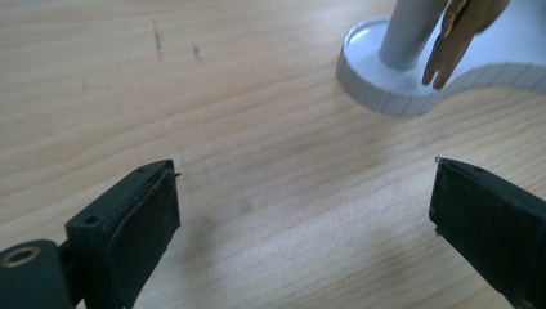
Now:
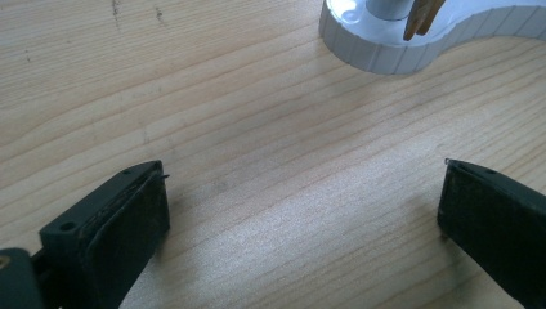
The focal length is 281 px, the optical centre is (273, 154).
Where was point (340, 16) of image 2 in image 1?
[355, 63]
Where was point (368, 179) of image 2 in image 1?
[375, 209]
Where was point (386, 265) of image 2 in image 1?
[388, 286]
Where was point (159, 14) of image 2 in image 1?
[196, 50]
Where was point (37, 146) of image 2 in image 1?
[91, 163]
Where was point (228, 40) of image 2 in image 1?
[256, 77]
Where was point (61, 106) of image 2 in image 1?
[110, 129]
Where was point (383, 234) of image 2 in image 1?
[386, 259]
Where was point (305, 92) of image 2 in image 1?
[322, 128]
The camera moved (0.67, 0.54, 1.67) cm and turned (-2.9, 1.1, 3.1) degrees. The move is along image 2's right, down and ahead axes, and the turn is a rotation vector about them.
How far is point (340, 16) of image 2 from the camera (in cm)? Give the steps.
Match in image 1: (355, 63)
Lens distortion: small
Corrected for the turn = (355, 63) rotated by (2.9, -1.1, -3.1) degrees = (345, 43)
Parallax in y = 43 - 16 = 27 px
Pixels from centre = 43 - 154 = -111 px
Depth = (focal length * move down - pixels from centre * move ahead) / parallax = (281 * 0.54 - (-111) * 1.67) / 27 = (151.74 - (-185.37)) / 27 = 337.11 / 27 = 12.5 cm
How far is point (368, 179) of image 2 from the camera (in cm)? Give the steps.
Match in image 1: (375, 209)
Lens distortion: small
Corrected for the turn = (375, 209) rotated by (2.9, -1.1, -3.1) degrees = (371, 189)
Parallax in y = 189 - 179 = 10 px
Pixels from centre = 189 - 154 = 35 px
Depth = (focal length * move down - pixels from centre * move ahead) / parallax = (281 * 0.54 - 35 * 1.67) / 10 = (151.74 - 58.45) / 10 = 93.29 / 10 = 9.3 cm
